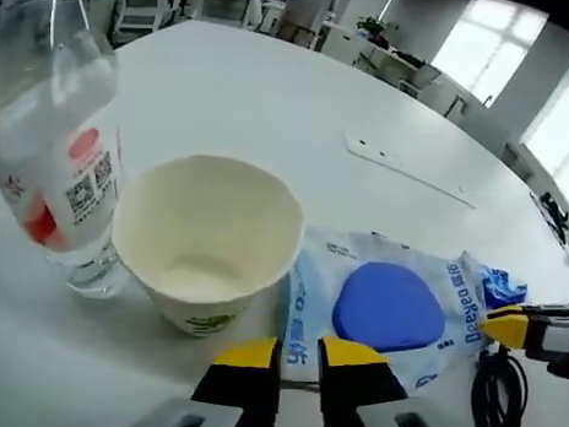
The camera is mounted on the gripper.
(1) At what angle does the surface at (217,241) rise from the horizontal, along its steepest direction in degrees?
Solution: 89
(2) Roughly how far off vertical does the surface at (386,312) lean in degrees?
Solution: 88
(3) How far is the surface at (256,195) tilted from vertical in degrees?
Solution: 30
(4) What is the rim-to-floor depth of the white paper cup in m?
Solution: 0.081
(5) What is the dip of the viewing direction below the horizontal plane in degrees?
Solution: 45
